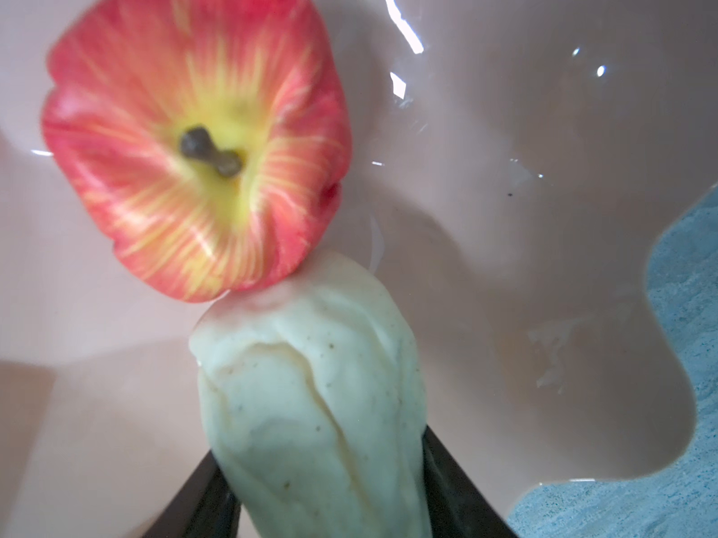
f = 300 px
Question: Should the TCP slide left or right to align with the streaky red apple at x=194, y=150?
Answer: Left

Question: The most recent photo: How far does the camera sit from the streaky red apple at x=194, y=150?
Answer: 5.2 cm

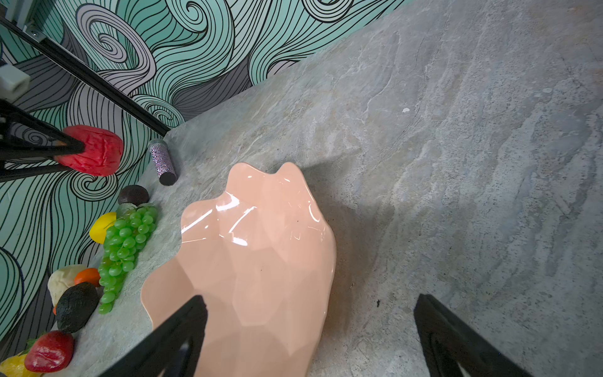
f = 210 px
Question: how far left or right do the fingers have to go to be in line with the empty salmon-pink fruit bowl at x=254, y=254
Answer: 6.9 cm left

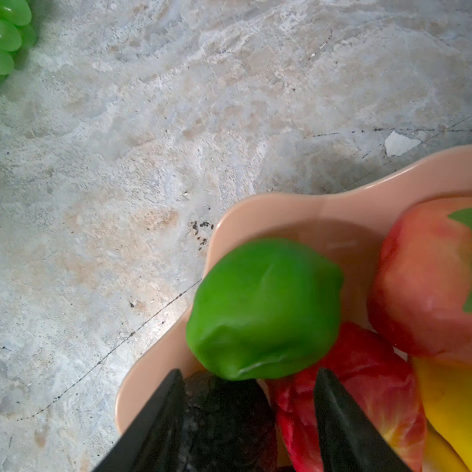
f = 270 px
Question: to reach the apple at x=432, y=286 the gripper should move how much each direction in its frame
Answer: 6.0 cm right, 3.4 cm up, 0.7 cm forward

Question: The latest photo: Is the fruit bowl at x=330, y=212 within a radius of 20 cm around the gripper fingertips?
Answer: Yep

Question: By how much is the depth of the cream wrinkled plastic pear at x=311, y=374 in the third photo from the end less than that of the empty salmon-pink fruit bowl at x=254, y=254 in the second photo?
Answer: 21.2 cm

